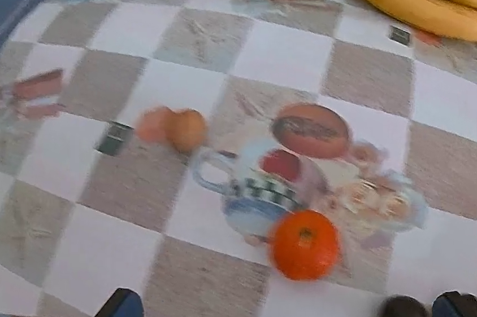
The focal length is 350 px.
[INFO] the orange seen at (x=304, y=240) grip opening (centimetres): 3
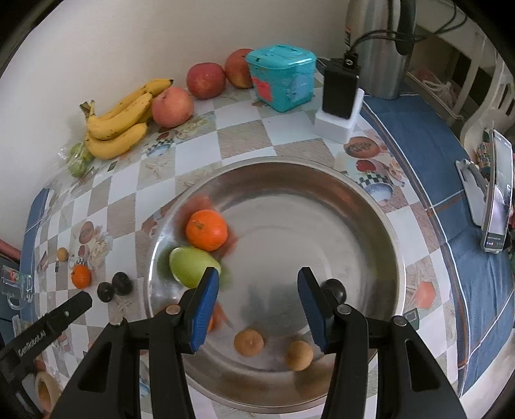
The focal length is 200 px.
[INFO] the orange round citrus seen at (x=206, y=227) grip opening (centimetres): 4
